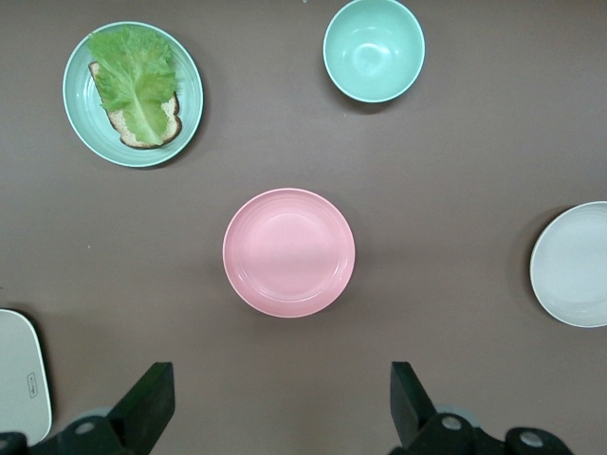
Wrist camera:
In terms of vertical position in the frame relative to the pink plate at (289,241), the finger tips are further down.
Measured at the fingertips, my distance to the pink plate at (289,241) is 41.1 cm.
